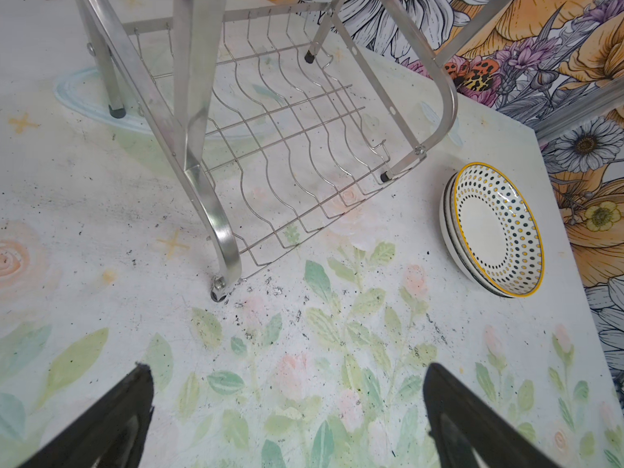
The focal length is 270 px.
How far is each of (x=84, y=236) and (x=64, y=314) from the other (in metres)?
0.068

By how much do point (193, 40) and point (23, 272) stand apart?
0.266 metres

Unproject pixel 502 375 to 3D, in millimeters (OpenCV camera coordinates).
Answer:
(279, 196, 436)

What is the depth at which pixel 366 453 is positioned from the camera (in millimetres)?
309

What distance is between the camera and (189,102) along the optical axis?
112mm

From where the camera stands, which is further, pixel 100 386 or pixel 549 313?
pixel 549 313

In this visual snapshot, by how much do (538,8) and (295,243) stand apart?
600mm

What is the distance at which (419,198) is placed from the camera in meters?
0.477

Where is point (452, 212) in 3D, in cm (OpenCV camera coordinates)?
(20.6, -3.1, 42.5)

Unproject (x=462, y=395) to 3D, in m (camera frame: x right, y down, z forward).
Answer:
(0.042, 0.042, 0.082)

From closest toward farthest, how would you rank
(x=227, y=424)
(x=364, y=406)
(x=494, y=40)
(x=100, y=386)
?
(x=100, y=386) → (x=227, y=424) → (x=364, y=406) → (x=494, y=40)

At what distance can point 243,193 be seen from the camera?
0.331 meters

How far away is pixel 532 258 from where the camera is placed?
0.488m

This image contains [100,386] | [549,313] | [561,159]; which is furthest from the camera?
[561,159]

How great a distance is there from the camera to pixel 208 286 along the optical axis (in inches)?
11.23

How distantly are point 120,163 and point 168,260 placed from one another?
113 mm

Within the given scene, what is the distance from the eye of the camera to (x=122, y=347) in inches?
9.36

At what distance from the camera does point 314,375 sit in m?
0.309

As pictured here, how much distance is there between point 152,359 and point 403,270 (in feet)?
1.080

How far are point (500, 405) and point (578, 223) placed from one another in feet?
1.707

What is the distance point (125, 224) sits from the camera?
0.267 m

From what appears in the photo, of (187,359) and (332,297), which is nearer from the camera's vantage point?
(187,359)
